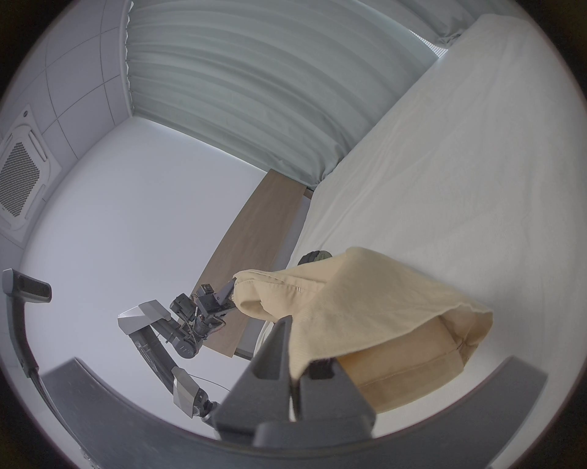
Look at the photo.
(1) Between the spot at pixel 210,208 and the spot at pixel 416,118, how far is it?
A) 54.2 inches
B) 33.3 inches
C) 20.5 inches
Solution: A
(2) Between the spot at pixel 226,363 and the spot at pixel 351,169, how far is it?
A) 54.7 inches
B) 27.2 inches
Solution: A
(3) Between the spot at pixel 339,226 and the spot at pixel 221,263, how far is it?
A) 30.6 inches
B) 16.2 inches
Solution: A
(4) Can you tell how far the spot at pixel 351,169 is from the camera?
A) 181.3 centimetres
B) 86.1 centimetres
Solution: B
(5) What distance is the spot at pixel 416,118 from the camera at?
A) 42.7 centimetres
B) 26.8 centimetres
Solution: A
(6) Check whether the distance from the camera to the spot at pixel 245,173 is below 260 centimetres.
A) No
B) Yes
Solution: B
